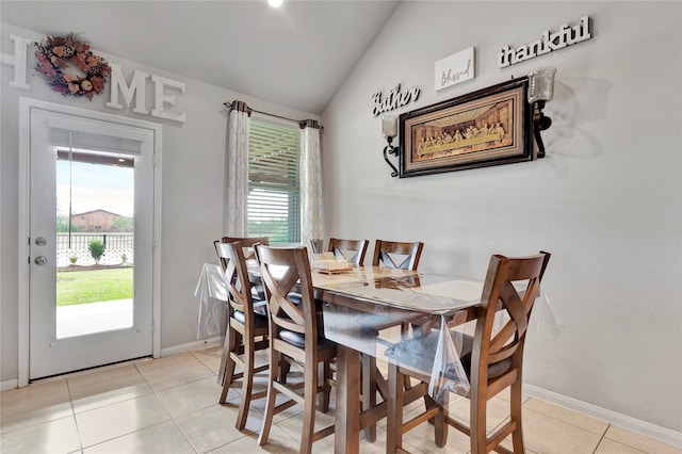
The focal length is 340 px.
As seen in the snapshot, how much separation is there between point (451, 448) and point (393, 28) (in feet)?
11.6

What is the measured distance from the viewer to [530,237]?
2.42m

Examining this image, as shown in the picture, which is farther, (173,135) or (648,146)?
(173,135)

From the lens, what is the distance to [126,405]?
7.36 feet

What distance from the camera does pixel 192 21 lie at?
113 inches

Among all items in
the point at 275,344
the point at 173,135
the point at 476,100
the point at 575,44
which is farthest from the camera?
the point at 173,135

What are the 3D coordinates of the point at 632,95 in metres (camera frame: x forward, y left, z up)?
(2.00, -1.73, 0.78)

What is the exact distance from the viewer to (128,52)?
285 centimetres

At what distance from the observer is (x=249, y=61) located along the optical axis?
3338mm

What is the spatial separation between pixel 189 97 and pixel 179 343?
2.36 m

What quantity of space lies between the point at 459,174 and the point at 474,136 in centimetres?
32

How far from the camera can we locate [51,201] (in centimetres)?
260

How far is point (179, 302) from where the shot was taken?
3197mm

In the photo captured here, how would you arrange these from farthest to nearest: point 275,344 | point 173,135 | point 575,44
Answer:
point 173,135
point 575,44
point 275,344

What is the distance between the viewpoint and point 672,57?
1.87 m

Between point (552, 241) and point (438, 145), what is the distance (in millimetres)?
1185

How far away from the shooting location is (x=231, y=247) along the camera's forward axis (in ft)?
6.56

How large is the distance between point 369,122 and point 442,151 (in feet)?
3.34

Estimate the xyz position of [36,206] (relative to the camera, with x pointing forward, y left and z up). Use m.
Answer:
(2.54, 2.30, 0.16)

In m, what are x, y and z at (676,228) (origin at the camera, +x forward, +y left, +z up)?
(1.86, -1.86, -0.01)

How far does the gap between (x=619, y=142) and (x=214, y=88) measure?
3.37 m

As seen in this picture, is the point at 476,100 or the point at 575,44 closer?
the point at 575,44

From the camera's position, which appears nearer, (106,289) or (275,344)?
(275,344)
